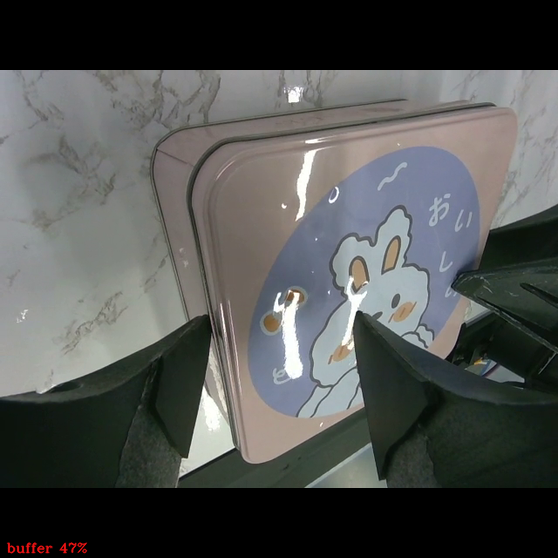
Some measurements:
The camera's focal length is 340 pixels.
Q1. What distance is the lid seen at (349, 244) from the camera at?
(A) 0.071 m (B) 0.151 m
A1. (B)

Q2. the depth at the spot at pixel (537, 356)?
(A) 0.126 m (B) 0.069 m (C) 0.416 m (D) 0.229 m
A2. (C)

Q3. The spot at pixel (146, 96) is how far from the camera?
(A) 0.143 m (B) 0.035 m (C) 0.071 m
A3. (A)

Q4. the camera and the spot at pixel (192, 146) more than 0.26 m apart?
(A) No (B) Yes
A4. (A)

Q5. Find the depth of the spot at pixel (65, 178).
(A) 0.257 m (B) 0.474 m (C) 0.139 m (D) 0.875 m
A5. (C)

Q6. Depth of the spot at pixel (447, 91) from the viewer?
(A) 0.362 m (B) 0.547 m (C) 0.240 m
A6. (C)

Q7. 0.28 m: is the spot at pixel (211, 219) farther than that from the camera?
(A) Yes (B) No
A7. (B)

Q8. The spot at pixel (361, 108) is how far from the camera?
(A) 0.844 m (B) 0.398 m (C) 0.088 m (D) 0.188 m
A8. (D)

